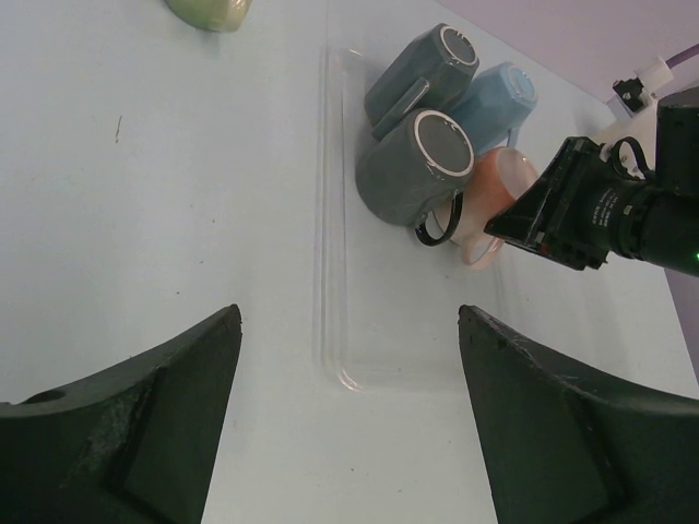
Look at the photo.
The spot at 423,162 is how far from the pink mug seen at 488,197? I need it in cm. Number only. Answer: 9.4
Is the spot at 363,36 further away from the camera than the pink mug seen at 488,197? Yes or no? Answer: Yes
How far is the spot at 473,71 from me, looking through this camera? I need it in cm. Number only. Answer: 42.5
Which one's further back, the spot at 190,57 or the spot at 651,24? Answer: spot at 651,24
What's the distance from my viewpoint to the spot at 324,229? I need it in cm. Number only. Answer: 39.9
